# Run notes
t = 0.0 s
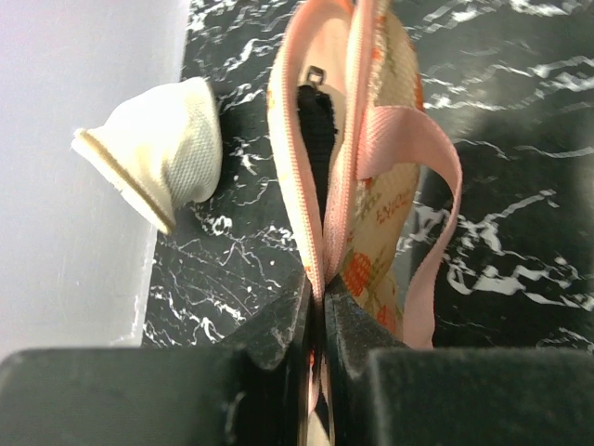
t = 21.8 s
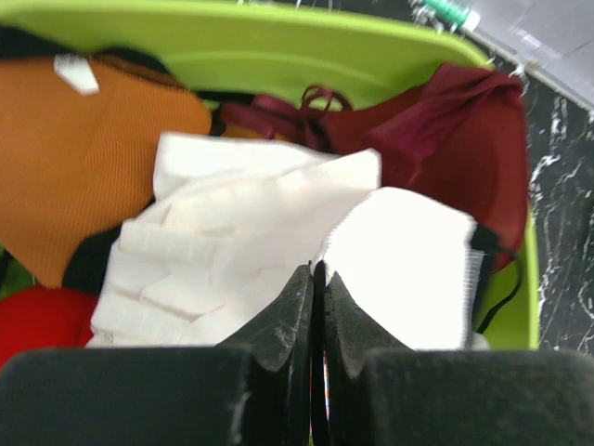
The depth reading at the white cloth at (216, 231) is 21.8 centimetres.
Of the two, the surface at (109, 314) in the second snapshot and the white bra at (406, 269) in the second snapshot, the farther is the surface at (109, 314) in the second snapshot.
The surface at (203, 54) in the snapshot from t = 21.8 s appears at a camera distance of 26.2 centimetres.
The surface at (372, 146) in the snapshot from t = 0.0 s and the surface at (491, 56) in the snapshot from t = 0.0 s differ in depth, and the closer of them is the surface at (372, 146) in the snapshot from t = 0.0 s.
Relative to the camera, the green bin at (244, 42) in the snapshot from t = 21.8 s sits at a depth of 25.6 centimetres.
